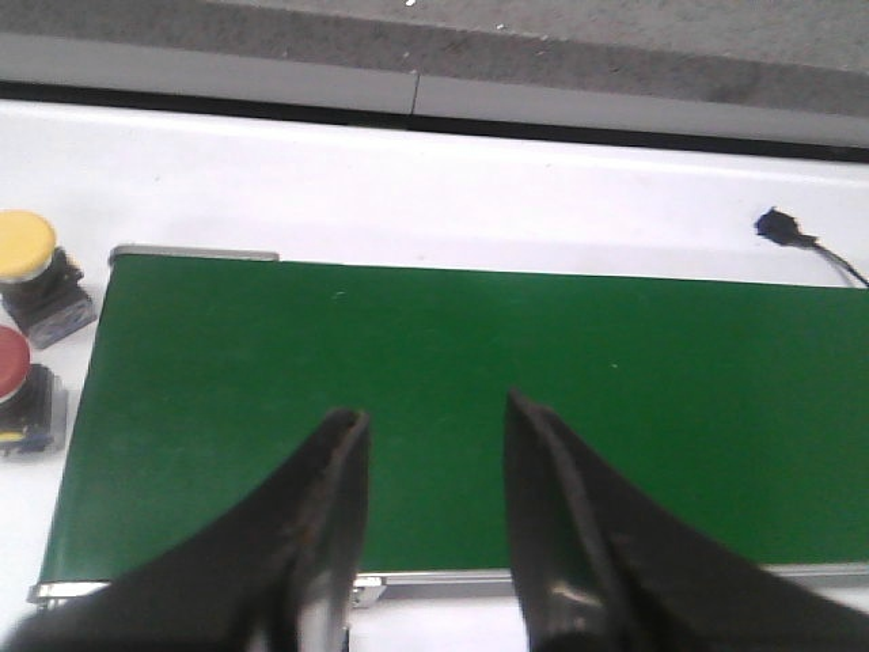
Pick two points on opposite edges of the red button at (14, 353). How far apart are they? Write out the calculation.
Real size ≈ 2.5 cm
Opposite edges: (14, 332), (14, 390)
Size in pixels = 390 − 332 = 58 px
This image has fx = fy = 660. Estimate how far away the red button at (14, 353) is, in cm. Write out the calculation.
Distance from the camera = focal length × real size / size in pixels = 660 × 2.5 / 58 = 28.4 cm
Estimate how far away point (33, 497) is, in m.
0.322
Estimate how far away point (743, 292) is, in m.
0.372
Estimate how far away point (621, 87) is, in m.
0.467
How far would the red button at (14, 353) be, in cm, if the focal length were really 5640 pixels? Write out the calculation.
Distance from the camera = focal length × real size / size in pixels = 5640 × 2.5 / 58 = 243.1 cm
